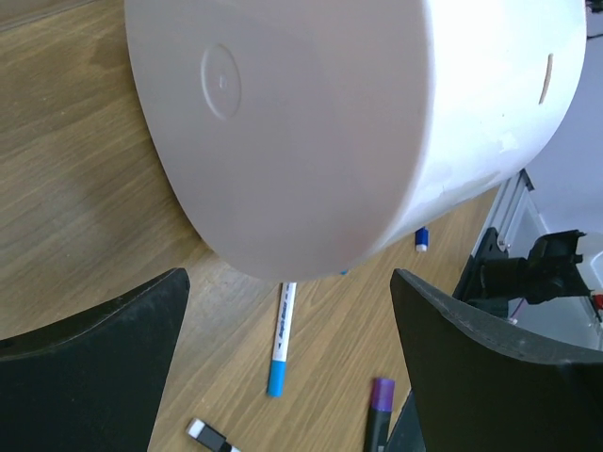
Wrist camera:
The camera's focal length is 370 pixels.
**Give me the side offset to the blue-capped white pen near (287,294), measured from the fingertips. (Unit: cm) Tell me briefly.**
Roughly 0.9 centimeters left.

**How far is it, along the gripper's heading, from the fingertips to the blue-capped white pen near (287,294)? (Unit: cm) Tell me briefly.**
9.5 centimeters or so.

